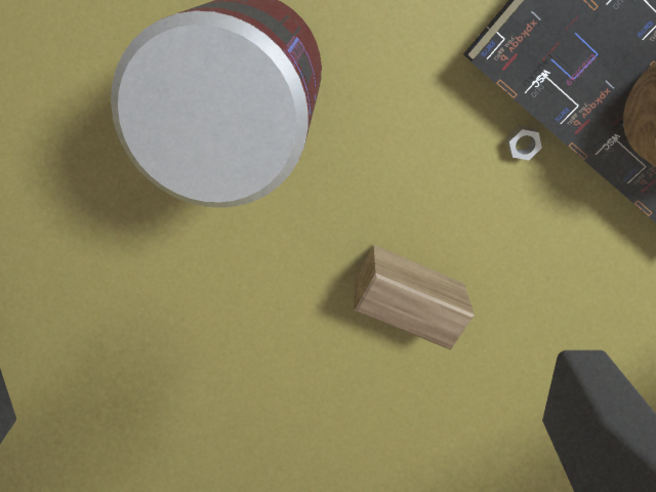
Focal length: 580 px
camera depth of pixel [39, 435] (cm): 44.2
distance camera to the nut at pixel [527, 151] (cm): 32.3
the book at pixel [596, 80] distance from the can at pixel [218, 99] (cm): 18.9
